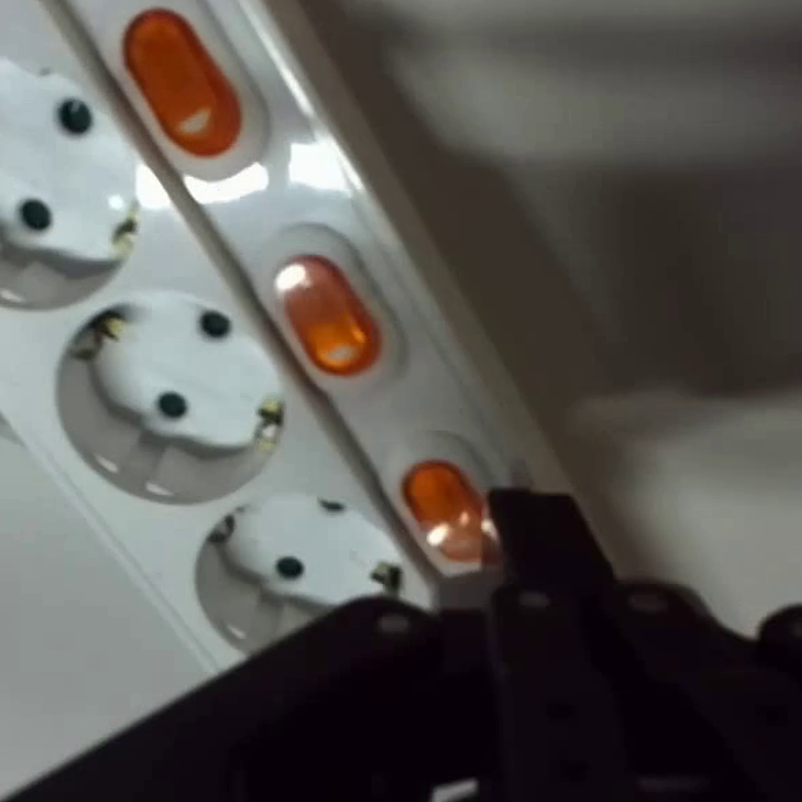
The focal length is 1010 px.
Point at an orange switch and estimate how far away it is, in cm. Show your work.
Position in the image: (440, 498)
Edges: (419, 530), (480, 495)
Apparent span = √((480 − 419)² + (530 − 495)²) = 70 px
Real span ≈ 1.2 cm
Depth = focal length × real span ÷ apparent span = 1010 × 1.2 ÷ 70 = 17.3 cm
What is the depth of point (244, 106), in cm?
14.8
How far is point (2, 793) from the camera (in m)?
0.277
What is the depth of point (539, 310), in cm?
19.9
